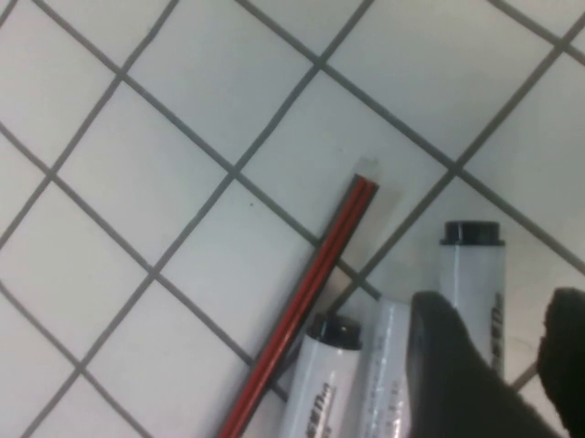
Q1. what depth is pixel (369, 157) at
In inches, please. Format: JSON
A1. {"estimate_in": 6.5}

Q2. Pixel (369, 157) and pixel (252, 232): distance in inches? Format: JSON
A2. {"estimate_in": 1.7}

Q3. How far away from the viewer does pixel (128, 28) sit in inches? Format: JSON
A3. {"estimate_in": 7.3}

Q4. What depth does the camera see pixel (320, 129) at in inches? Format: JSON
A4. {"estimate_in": 6.6}

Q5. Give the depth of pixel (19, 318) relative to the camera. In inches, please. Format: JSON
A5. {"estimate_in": 7.7}

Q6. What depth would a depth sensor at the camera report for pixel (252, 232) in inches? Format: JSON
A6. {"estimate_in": 6.8}

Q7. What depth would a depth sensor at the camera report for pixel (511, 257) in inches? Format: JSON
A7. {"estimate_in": 6.0}

